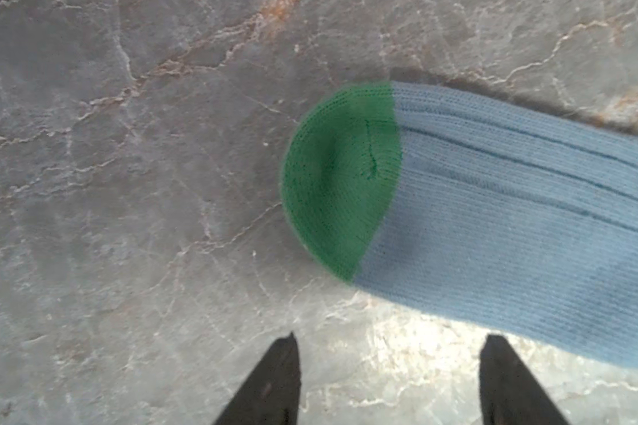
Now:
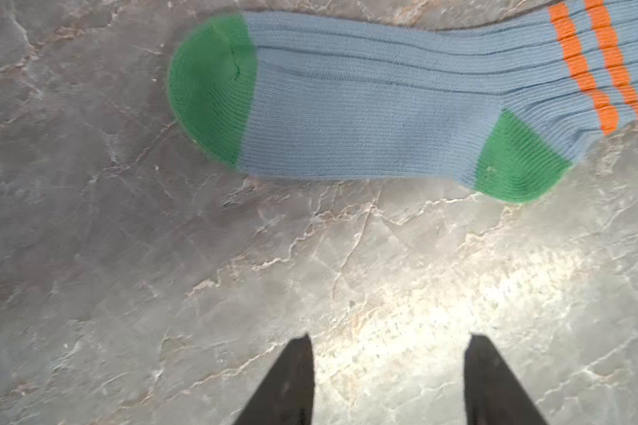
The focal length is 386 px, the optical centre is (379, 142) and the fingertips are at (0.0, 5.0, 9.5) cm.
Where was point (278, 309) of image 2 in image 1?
out of view
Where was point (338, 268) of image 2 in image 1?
out of view
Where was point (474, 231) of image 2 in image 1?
out of view
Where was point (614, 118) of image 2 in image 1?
out of view
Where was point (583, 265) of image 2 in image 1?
out of view
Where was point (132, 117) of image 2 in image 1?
[234, 187]
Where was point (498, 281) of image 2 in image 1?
out of view
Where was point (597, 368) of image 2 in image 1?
out of view
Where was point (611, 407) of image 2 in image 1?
out of view
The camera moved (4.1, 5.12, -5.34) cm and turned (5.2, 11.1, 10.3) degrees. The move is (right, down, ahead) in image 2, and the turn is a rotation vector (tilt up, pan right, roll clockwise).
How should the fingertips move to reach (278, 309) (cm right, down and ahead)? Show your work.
In image 1: out of view, so can't triangulate
Estimated depth ≈ 18.9 cm
Right of the camera ≈ -5.0 cm
Down from the camera ≈ 7.7 cm
Offset = (right, down, depth) - fingertips = (-5.0, 7.7, 18.9) - (0.0, 5.0, 9.5) = (-5.0, 2.7, 9.4) cm
Between the fingers? no
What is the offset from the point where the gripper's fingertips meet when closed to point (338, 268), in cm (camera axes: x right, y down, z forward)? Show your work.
In image 1: out of view, so can't triangulate
Estimated depth ≈ 19.2 cm
Right of the camera ≈ -2.1 cm
Down from the camera ≈ 5.9 cm
Offset = (right, down, depth) - fingertips = (-2.1, 5.9, 19.2) - (0.0, 5.0, 9.5) = (-2.1, 0.9, 9.7) cm
Between the fingers? no
